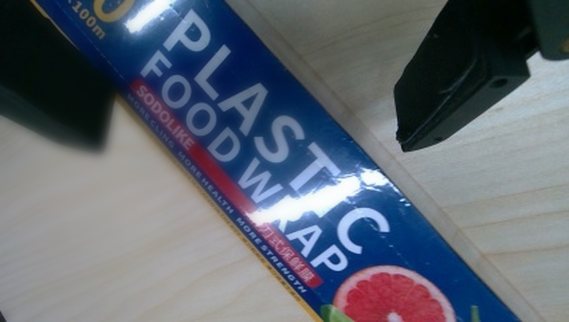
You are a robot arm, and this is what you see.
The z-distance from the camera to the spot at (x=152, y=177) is seven inches.
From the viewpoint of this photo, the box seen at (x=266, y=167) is three inches away.
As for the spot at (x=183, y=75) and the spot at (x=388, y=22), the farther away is the spot at (x=388, y=22).
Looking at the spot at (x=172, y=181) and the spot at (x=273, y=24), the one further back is the spot at (x=172, y=181).
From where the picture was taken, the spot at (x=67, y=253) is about eight inches away.
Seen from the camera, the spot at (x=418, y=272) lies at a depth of three inches.
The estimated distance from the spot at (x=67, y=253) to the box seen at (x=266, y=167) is eight inches.
